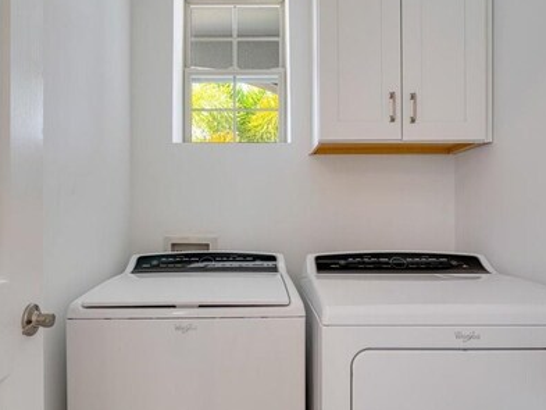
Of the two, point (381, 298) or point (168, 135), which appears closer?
point (381, 298)

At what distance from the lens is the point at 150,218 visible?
78.8 inches

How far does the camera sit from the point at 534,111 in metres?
1.51

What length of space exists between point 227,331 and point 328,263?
0.69m

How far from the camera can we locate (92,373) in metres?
1.09

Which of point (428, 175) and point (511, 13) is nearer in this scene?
point (511, 13)

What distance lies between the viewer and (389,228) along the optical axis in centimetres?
207

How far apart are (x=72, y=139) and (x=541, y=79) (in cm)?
164

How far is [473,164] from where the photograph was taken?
1.92m

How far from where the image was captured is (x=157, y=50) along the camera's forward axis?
82.0 inches

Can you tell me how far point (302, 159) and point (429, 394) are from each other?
1.30 metres

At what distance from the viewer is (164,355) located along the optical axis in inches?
43.5

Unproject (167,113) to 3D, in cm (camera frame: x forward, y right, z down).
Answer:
(206, -54, -46)

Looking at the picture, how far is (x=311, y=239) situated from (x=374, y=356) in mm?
1031

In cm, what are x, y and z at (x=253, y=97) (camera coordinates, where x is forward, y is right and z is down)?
(229, -11, -59)

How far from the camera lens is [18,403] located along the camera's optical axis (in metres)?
0.76

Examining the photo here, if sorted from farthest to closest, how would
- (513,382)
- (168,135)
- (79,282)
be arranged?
(168,135) > (79,282) > (513,382)

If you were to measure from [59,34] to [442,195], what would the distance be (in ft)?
5.94

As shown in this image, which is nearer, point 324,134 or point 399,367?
point 399,367

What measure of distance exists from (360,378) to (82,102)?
1270 mm

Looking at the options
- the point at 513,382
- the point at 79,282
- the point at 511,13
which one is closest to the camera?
the point at 513,382

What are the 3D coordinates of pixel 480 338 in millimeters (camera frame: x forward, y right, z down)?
(1052, 554, 360)

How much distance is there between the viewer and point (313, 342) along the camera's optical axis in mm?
1217
